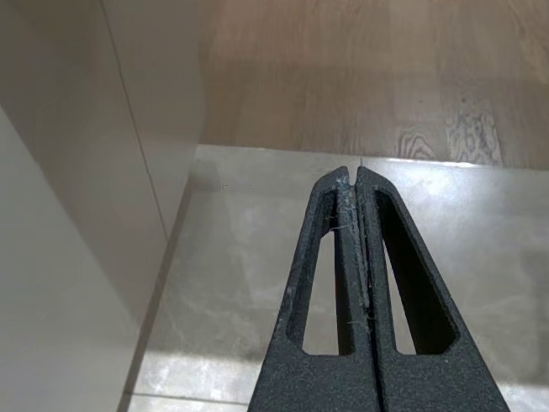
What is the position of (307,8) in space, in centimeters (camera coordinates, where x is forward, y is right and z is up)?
(176.4, 10.7, 63.2)

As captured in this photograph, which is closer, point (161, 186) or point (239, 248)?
point (161, 186)

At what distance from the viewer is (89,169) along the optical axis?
65.3 cm

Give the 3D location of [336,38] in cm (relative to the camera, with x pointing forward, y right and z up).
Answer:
(165.1, 18.9, 50.5)

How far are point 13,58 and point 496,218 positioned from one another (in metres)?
1.003

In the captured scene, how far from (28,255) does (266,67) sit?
44.49 inches

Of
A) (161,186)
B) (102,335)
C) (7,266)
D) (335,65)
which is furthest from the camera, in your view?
(335,65)

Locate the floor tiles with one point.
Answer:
(523, 301)

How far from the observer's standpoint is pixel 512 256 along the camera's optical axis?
3.624 ft

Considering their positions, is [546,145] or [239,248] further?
[546,145]

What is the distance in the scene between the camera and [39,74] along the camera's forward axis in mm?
522

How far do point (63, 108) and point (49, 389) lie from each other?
30.2 cm

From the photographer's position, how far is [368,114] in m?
1.415

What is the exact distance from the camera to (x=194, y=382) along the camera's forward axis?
94.5 cm

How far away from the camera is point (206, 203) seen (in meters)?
1.209

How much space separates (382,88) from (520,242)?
57.9 cm

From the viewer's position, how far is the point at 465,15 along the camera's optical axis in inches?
68.21

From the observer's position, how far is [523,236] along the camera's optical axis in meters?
1.137
